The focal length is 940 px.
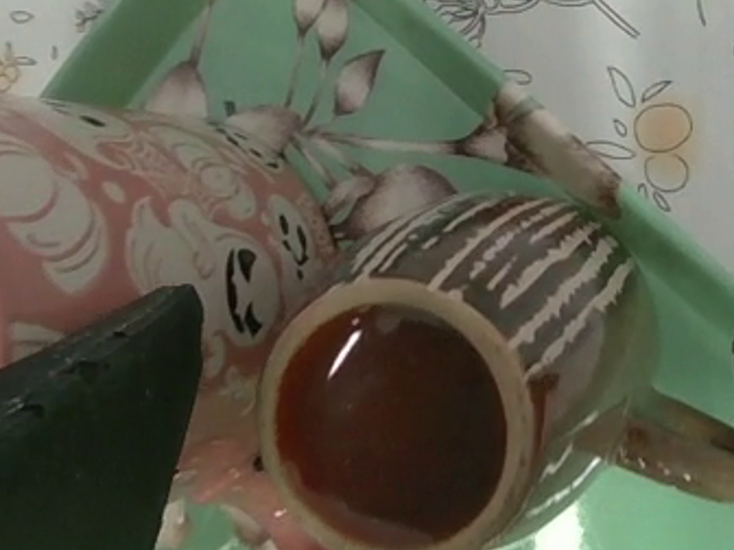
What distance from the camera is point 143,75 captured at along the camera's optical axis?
23.8cm

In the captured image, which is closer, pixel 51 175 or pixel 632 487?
pixel 51 175

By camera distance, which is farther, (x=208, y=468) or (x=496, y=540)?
(x=208, y=468)

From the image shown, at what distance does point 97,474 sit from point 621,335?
9.1cm

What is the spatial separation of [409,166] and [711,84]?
7.1cm

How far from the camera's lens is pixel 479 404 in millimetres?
131

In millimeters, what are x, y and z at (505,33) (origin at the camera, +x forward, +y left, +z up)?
(213, -32, 56)

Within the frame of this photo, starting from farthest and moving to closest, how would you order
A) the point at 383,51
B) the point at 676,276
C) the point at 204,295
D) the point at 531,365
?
the point at 383,51
the point at 676,276
the point at 204,295
the point at 531,365

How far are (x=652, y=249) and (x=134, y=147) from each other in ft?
0.35

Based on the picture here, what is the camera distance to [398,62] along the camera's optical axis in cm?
21.9

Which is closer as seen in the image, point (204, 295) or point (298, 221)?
point (204, 295)

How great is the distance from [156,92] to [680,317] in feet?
0.46

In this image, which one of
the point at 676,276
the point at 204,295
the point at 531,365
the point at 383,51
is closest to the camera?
the point at 531,365

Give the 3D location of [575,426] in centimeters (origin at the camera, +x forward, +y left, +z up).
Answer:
(14.2, -3.2, -2.3)

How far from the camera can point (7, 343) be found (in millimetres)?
126

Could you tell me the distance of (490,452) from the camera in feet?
0.43

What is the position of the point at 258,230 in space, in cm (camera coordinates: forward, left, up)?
(19.3, 2.1, 0.9)

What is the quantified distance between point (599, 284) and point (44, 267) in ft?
0.30

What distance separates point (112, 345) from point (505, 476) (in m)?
0.05

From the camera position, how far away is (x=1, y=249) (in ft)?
0.42

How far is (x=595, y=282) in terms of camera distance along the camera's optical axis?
16.3 cm

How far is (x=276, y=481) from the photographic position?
0.14m

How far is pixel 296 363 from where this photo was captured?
0.454 feet
